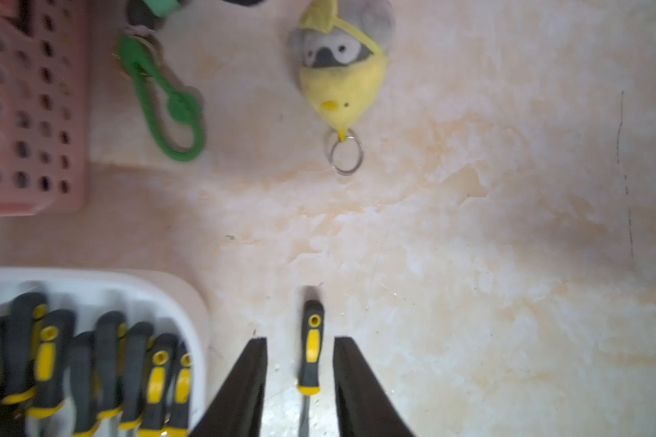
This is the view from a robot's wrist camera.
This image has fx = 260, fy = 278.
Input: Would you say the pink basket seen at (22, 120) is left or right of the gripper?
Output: That's left.
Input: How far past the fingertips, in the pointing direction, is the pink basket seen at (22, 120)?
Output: Approximately 0.075 m.
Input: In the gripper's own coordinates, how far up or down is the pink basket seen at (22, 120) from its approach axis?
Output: It's 0.066 m up.
